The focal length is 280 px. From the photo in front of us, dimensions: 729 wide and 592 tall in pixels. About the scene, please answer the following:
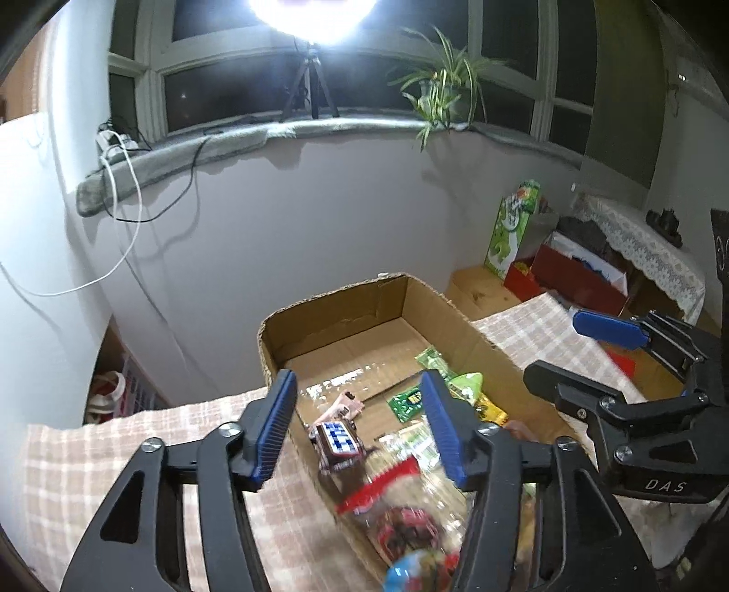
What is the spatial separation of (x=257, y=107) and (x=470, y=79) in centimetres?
92.1

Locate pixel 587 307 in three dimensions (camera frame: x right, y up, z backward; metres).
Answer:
(0.629, -0.012, -0.589)

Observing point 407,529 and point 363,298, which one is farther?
point 363,298

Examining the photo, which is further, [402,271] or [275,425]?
[402,271]

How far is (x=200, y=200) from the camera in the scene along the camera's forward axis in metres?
0.448

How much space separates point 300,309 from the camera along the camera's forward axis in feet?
0.810

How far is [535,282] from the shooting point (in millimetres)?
678

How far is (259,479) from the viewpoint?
61 millimetres

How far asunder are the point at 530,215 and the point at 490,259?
0.712 ft

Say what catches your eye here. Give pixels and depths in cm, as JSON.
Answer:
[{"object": "pink wrapper", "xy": [342, 405], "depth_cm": 22.6}]

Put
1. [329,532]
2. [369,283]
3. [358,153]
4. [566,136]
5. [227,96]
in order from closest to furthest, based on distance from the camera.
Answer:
[329,532] < [369,283] < [358,153] < [227,96] < [566,136]

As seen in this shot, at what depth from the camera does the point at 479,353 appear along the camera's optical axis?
0.232 meters

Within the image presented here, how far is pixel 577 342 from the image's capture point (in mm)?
293

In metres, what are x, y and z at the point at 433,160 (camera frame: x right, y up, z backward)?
(0.171, 0.329, -0.576)

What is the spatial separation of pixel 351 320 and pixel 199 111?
1.205 metres

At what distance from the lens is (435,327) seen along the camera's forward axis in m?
0.276

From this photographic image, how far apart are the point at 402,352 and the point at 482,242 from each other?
669 millimetres

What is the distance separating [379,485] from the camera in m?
0.129
